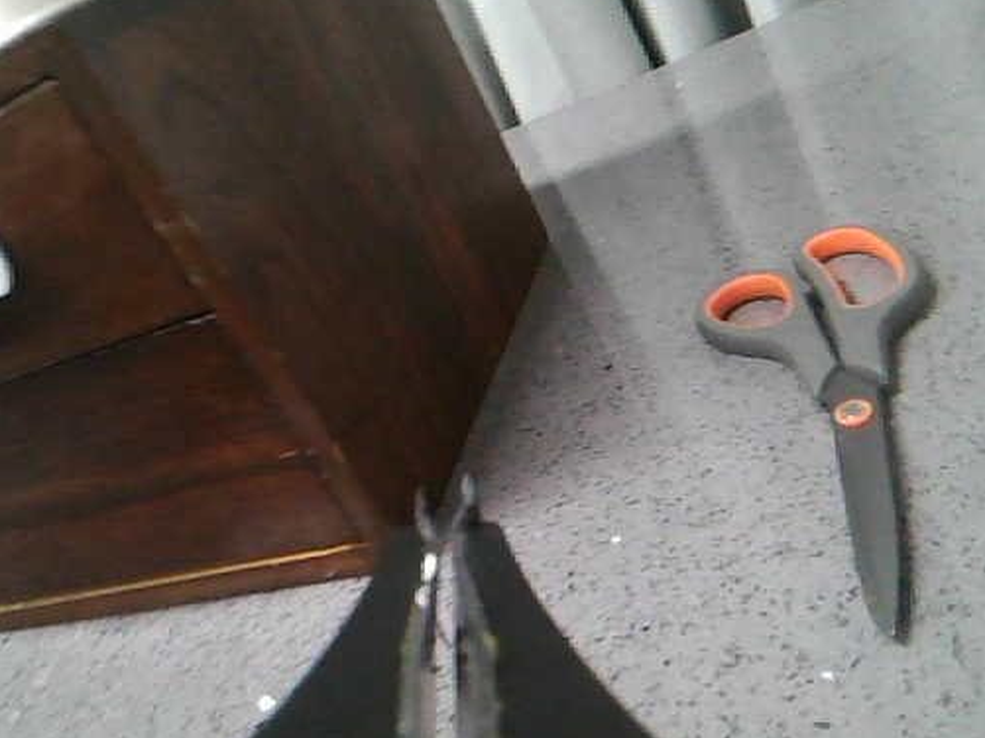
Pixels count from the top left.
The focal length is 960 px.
Which of the gripper's sides, left or right, faces away from the scissors at <830, 392> from the wrist camera's view? Answer: left
Suppose the wooden box at <201, 333> gets bumped rightward in the photo. Does that move it toward the centre? Answer: yes
Turning the image 90 degrees clockwise, in which half would the wooden box at <201, 333> land, top or bottom? Answer: top
